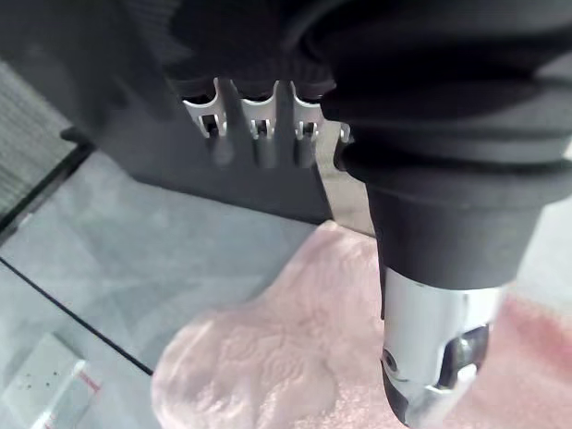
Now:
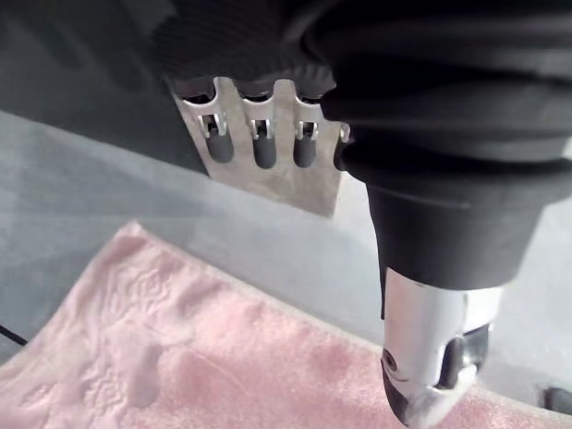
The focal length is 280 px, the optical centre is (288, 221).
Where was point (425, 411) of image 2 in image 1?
on the gripper
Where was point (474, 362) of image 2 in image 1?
on the gripper
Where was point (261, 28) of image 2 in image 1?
on the gripper
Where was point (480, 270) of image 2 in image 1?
on the gripper
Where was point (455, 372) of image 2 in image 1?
on the gripper
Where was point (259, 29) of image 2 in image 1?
on the gripper
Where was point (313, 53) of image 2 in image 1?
on the gripper
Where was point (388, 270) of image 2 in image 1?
on the gripper
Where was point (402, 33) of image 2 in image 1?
on the gripper
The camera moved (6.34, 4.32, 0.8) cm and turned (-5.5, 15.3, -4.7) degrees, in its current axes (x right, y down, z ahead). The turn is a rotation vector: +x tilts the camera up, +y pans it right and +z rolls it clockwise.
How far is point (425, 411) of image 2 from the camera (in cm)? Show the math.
Match in image 1: it moves with the camera, so can't triangulate
Depth ≈ 8.7 cm
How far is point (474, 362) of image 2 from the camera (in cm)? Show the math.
Match in image 1: it moves with the camera, so can't triangulate
Depth ≈ 7.8 cm
